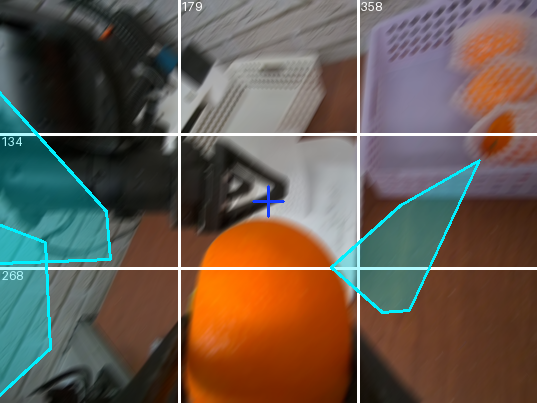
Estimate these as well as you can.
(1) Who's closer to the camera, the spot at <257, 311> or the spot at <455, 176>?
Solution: Going with the spot at <257, 311>.
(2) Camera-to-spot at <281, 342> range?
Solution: Roughly 6.5 centimetres from the viewpoint.
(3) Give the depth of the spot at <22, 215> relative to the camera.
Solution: Close to 15.2 centimetres.
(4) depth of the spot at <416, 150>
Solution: I'd say 32.7 centimetres.
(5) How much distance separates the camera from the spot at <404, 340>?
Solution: The camera is 26.2 centimetres from the spot at <404, 340>.
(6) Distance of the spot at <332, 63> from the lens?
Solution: Roughly 48.0 centimetres.
